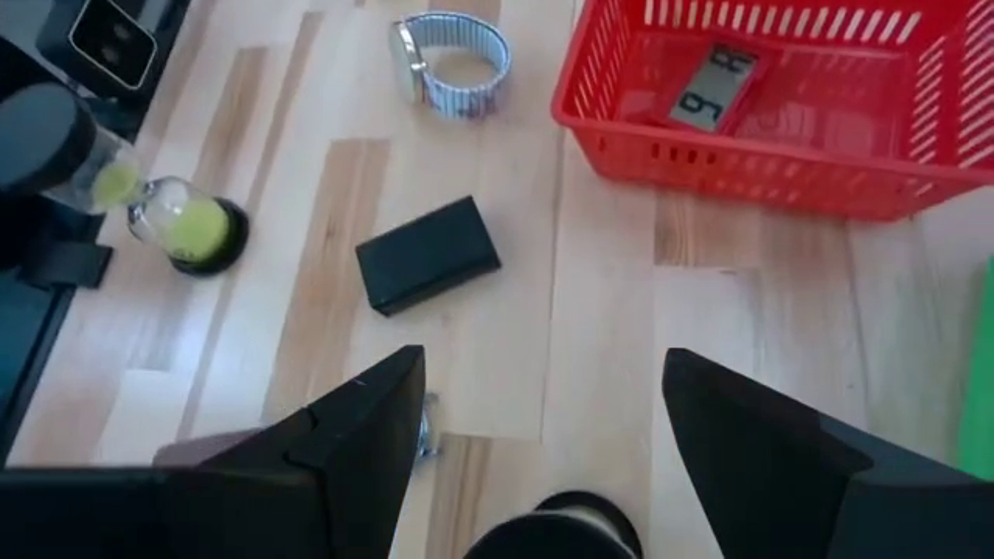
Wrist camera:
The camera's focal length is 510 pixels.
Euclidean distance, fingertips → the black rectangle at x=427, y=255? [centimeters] 13.2 cm.
